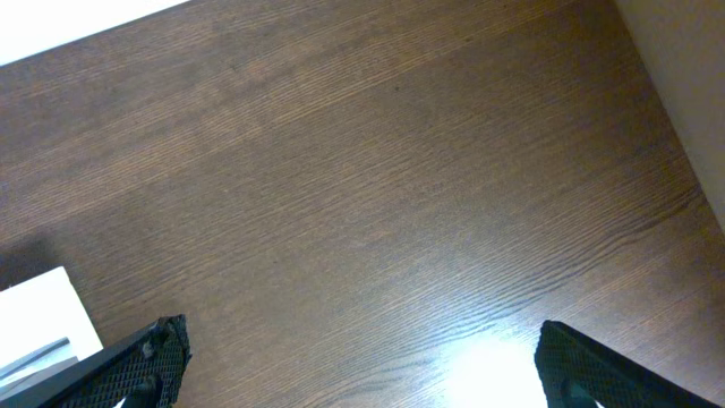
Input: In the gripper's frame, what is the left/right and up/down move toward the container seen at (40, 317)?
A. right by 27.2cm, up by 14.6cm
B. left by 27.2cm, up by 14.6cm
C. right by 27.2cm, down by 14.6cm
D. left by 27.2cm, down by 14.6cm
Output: D
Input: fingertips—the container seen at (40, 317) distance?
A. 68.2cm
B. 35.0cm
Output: B
